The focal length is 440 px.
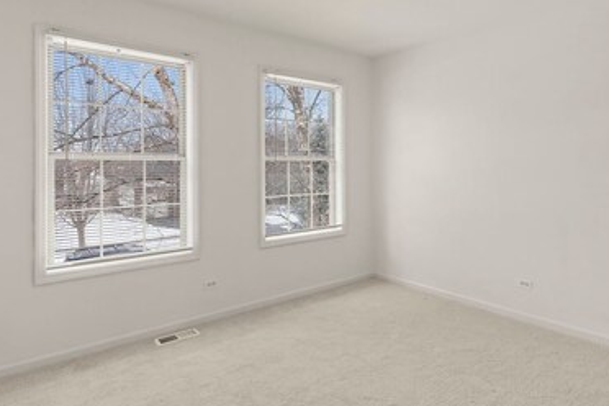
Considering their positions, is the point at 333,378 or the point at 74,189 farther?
the point at 74,189

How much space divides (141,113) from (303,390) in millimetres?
2407

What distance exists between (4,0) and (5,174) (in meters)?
1.11

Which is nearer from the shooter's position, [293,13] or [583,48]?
[583,48]

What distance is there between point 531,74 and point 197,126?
286 centimetres

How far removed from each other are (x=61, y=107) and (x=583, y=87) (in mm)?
3878

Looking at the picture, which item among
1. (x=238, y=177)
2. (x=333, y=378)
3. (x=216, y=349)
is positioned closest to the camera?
(x=333, y=378)

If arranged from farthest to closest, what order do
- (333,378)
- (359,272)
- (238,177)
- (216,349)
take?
1. (359,272)
2. (238,177)
3. (216,349)
4. (333,378)

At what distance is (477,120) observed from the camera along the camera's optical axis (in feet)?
12.9

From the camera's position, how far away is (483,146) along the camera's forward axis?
389 centimetres

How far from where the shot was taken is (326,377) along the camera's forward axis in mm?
2905

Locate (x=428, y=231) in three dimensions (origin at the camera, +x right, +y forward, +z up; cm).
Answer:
(130, 452, -29)

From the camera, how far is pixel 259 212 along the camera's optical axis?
4248 millimetres

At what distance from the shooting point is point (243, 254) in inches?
164

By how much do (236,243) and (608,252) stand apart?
3.04m

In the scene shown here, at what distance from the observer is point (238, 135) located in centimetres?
407

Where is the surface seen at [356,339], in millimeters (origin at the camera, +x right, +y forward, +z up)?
(416, 3463, -1030)

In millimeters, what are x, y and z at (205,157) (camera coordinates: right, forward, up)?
(-821, 3889, 403)

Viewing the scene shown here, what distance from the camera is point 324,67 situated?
4613 mm

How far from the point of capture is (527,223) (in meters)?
3.62

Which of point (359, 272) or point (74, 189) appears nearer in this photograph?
point (74, 189)

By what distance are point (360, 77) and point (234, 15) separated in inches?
67.6

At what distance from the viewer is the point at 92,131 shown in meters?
3.44
